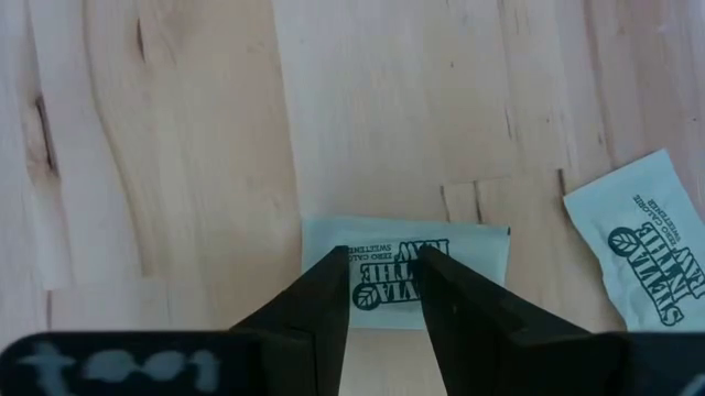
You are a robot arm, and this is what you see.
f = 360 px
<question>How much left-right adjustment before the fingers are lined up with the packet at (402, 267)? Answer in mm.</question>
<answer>3 millimetres to the right</answer>
